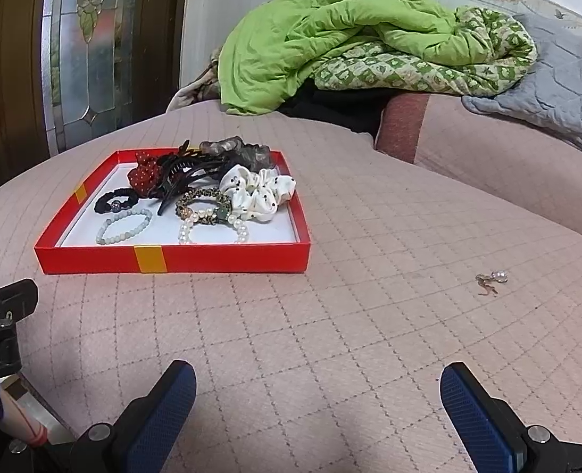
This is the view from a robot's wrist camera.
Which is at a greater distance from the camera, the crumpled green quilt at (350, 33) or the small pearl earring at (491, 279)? the crumpled green quilt
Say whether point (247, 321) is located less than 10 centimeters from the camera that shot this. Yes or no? no
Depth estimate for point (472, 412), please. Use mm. about 73 millimeters
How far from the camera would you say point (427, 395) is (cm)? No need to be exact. about 19 centimeters
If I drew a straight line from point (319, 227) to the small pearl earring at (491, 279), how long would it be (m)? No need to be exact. about 0.22 meters
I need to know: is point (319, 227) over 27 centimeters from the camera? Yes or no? yes
